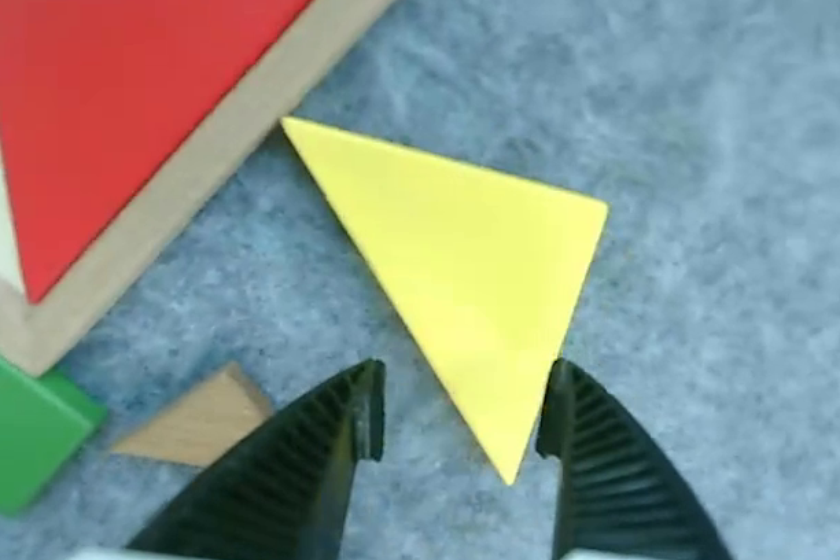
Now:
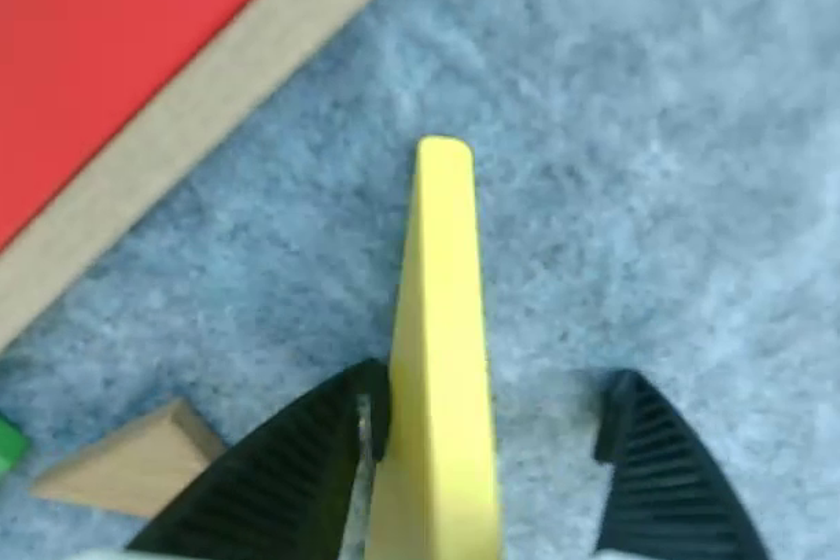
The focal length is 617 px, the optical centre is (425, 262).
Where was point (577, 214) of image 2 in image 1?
[537, 176]
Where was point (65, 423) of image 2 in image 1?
[137, 394]
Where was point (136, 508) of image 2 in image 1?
[200, 458]
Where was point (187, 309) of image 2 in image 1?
[237, 282]
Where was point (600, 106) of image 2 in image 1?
[543, 90]
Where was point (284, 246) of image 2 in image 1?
[312, 221]
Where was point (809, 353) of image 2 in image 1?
[740, 277]
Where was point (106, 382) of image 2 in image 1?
[172, 352]
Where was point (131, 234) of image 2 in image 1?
[193, 222]
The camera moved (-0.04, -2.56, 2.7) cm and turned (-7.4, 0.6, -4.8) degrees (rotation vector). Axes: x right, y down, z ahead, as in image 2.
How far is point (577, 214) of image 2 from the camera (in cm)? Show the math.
Same point in image 1: (537, 176)
Lens distortion: small
Without the rotation = (537, 176) rotated by (7.4, -0.6, 4.8) degrees = (544, 103)
Shift in y = 103 - 214 = -111 px
Pixels from centre = 103 - 262 = -159 px
Depth = (focal length * move down - pixels from centre * move ahead) / shift = (617 * (-2.56) - (-159) * 2.7) / (-111) = (-1579.52 - (-429.3)) / (-111) = -1150.22 / (-111) = 10.4 cm
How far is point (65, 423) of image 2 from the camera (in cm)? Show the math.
Same point in image 1: (137, 394)
Lens distortion: small
Without the rotation = (137, 394) rotated by (7.4, -0.6, 4.8) degrees = (127, 289)
Shift in y = 289 - 423 = -134 px
Pixels from centre = 289 - 262 = 27 px
Depth = (focal length * move down - pixels from centre * move ahead) / shift = (617 * (-2.56) - 27 * 2.7) / (-134) = (-1579.52 - 72.9) / (-134) = -1652.42 / (-134) = 12.3 cm
